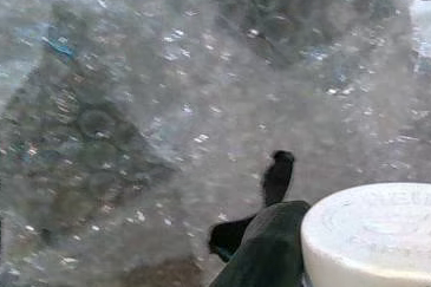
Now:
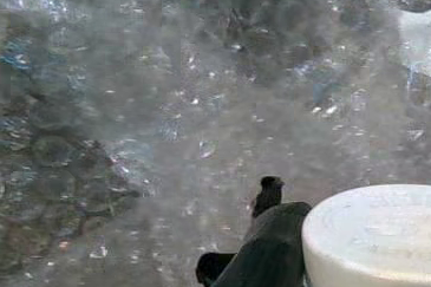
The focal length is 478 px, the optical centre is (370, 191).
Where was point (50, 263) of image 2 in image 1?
[94, 227]
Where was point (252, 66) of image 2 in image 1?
[269, 50]
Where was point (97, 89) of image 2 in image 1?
[134, 70]
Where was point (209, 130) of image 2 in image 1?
[230, 109]
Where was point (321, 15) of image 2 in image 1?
[333, 4]
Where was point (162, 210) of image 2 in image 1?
[191, 182]
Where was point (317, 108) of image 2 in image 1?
[329, 89]
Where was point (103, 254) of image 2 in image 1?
[140, 219]
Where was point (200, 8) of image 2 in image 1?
out of view
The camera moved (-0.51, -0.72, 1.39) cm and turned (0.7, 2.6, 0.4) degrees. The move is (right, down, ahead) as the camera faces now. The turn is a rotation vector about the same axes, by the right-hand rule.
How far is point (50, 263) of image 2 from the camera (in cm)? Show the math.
Same point in image 1: (94, 227)
Lens distortion: small
Corrected for the turn = (94, 227) rotated by (-0.7, -2.6, -0.4) degrees = (64, 236)
Disparity in y = 236 - 263 = -27 px
Pixels from centre = 236 - 191 = 45 px
Depth = (focal length * move down - pixels from centre * move ahead) / disparity = (478 * (-0.72) - 45 * 1.39) / (-27) = (-344.16 - 62.55) / (-27) = -406.71 / (-27) = 15.1 cm
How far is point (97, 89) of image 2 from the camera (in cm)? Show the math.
Same point in image 1: (134, 70)
Lens distortion: small
Corrected for the turn = (134, 70) rotated by (-0.7, -2.6, -0.4) degrees = (106, 75)
Disparity in y = 75 - 89 = -14 px
Pixels from centre = 75 - 191 = -116 px
Depth = (focal length * move down - pixels from centre * move ahead) / disparity = (478 * (-0.72) - (-116) * 1.39) / (-14) = (-344.16 - (-161.24)) / (-14) = -182.92 / (-14) = 13.1 cm
